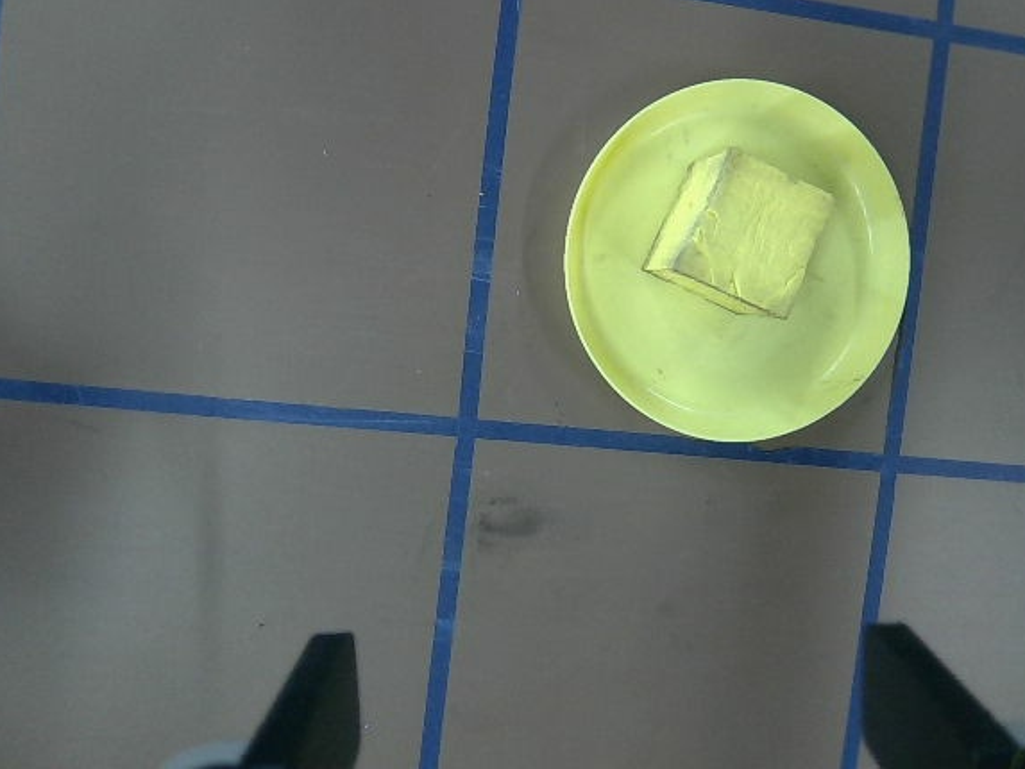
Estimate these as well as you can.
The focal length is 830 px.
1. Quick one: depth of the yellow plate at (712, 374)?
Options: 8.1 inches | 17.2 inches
17.2 inches
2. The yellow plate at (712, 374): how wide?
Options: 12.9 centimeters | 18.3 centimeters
18.3 centimeters
